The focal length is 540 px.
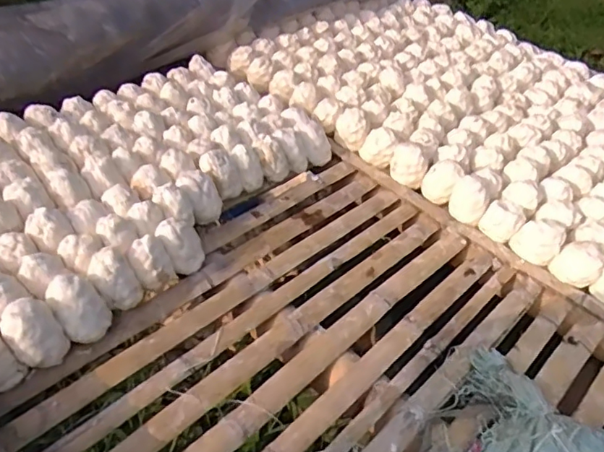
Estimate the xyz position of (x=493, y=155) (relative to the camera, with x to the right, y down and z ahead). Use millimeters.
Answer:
(436, -161, 1259)

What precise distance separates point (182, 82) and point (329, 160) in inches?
14.54

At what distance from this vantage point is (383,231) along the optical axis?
1.113 meters

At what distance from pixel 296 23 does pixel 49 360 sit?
115.3 centimetres

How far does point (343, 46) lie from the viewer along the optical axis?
1.535 m

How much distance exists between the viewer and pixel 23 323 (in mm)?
675

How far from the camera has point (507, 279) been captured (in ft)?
3.511

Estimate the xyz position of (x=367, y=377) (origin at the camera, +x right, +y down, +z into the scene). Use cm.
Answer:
(10.1, 23.4, 84.2)

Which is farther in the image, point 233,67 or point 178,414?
point 233,67

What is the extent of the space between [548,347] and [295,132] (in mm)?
643

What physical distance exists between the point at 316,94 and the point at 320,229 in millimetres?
416

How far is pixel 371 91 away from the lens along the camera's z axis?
137.5 centimetres

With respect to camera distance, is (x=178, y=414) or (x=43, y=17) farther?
(x=43, y=17)

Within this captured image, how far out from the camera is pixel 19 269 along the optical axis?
2.520 feet

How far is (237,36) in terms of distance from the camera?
1.417 meters

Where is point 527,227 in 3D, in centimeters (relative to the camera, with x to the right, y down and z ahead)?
(45.0, 0.4, 110.7)

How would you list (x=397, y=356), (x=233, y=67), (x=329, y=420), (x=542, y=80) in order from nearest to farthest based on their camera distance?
(x=329, y=420) → (x=397, y=356) → (x=233, y=67) → (x=542, y=80)

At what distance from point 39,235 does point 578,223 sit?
101.0 centimetres

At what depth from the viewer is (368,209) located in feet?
3.773

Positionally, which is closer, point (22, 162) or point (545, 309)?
point (22, 162)

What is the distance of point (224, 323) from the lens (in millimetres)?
863

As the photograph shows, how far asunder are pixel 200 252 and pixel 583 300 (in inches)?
28.28

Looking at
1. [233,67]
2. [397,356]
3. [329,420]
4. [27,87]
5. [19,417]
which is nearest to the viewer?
[19,417]
